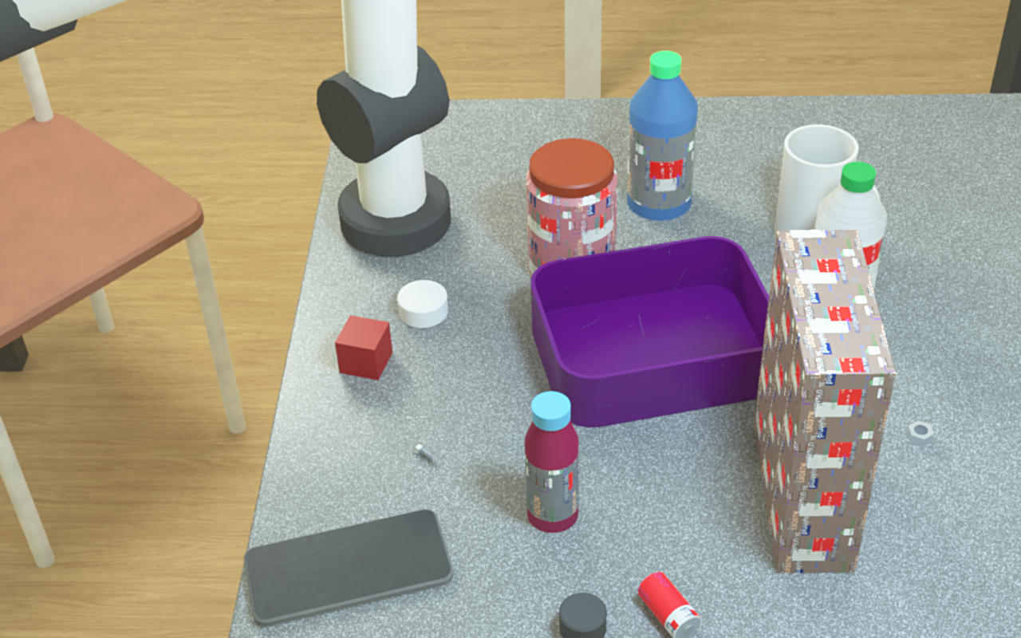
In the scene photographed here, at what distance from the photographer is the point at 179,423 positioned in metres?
2.448

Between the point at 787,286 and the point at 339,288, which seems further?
the point at 339,288

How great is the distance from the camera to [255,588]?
3.761 feet

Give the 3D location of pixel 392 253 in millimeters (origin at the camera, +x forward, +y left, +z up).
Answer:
(1454, 119, 66)

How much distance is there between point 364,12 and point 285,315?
140.7 centimetres

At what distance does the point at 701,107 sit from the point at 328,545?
2.405 ft

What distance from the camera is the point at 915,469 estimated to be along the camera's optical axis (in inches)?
48.39

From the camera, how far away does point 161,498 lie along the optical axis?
7.624 ft

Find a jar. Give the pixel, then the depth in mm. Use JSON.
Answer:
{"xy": [570, 201], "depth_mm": 1333}

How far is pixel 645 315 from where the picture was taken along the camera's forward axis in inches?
54.36

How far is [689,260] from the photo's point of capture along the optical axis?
1.386 meters

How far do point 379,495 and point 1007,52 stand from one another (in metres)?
1.568

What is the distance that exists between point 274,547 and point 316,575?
4.7 centimetres

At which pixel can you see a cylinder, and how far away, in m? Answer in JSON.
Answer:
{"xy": [423, 304], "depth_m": 1.375}

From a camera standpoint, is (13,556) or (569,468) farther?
(13,556)

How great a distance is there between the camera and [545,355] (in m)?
1.309

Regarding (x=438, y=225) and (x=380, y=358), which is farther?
(x=438, y=225)

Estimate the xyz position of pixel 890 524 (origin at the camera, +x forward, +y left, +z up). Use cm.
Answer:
(118.5, -31.2, -16.9)

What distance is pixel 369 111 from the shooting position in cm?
134.5
